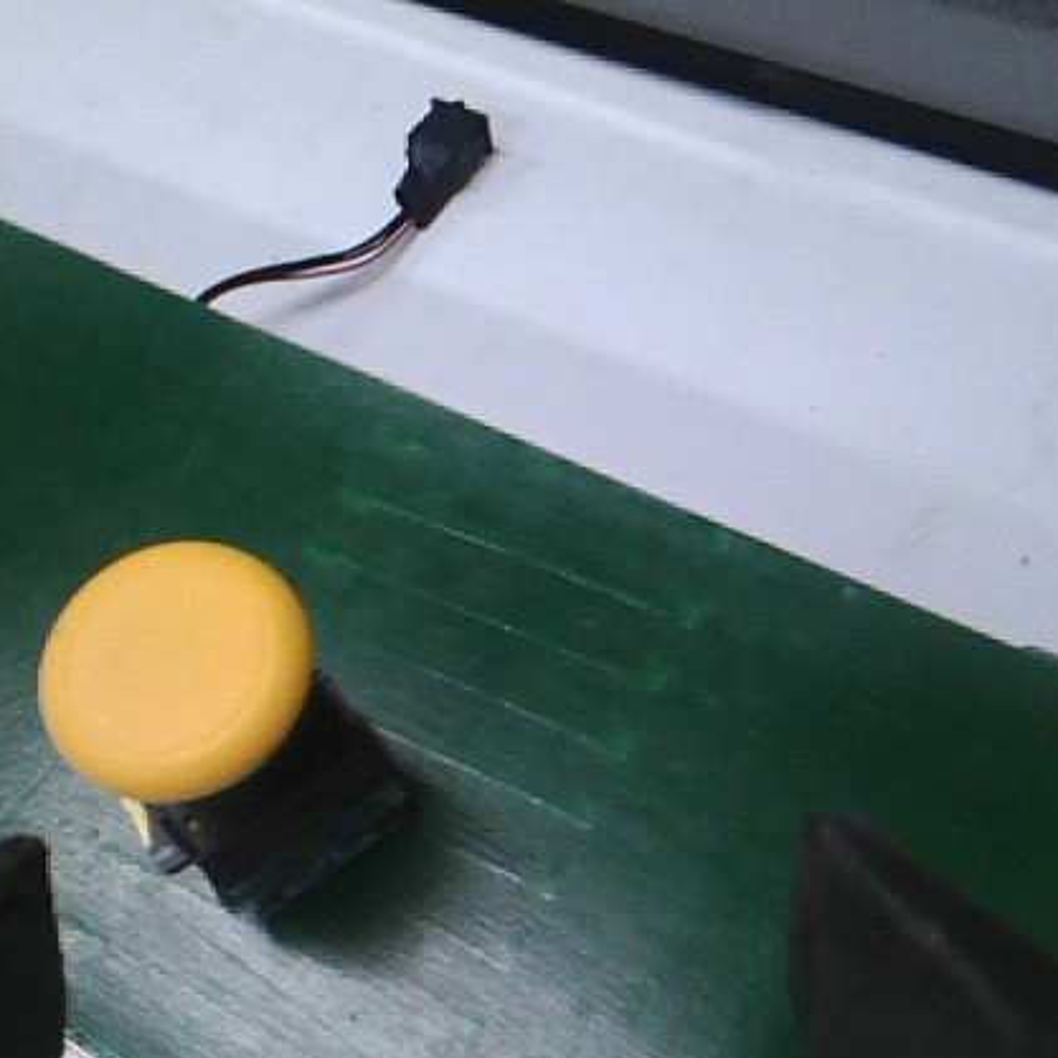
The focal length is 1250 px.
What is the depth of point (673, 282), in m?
0.364
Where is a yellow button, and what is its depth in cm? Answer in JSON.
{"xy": [178, 660], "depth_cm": 17.1}
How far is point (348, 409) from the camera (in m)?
0.274
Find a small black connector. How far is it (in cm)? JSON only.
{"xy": [450, 145], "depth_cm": 38.4}
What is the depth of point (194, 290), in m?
0.385
